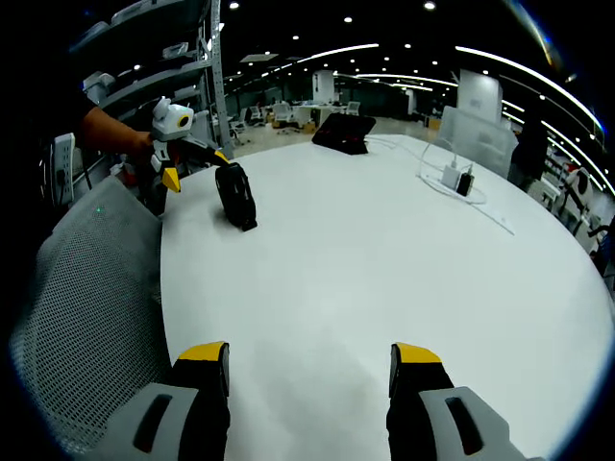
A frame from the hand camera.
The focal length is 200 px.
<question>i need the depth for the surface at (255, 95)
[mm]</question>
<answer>around 4280mm</answer>
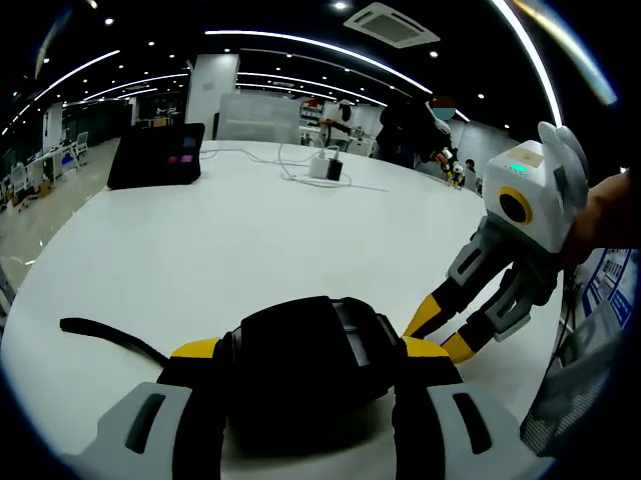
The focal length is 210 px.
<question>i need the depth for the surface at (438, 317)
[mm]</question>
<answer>around 144mm</answer>
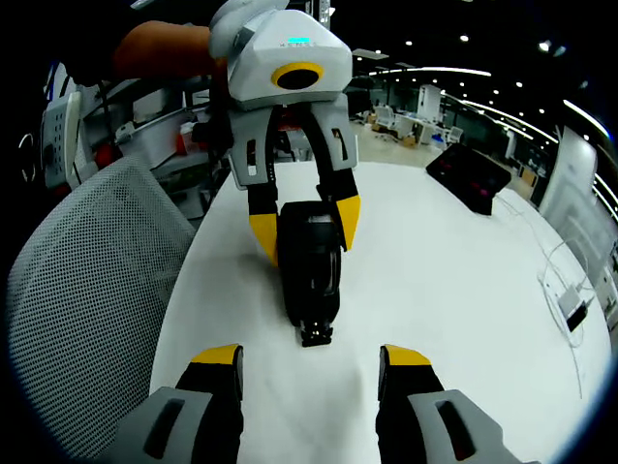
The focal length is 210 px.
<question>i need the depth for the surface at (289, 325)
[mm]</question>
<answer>around 164mm</answer>
